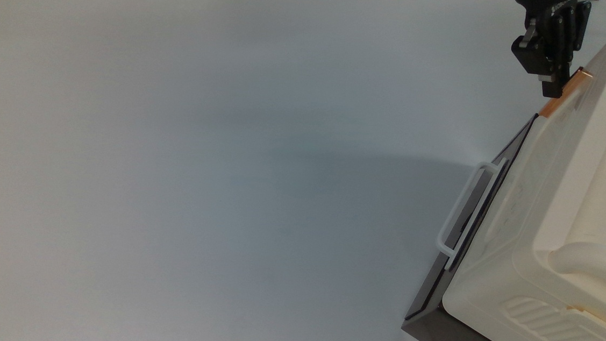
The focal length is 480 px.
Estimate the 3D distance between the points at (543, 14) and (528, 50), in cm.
4.1
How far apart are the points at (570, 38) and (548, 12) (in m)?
0.06
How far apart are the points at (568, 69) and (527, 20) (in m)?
0.10
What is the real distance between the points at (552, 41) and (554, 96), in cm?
7.6
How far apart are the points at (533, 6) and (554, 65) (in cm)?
8.1
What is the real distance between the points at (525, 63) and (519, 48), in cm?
3.1
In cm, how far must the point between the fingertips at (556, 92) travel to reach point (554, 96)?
1.5
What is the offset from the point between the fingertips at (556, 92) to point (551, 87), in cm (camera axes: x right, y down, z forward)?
-1.7, -0.2, -2.2
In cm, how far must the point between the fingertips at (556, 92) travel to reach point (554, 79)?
3.0
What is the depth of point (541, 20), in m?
0.53
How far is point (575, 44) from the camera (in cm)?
58.6
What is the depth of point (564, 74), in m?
0.60
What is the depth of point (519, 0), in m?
0.55
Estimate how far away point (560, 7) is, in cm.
54.6
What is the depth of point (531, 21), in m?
0.54
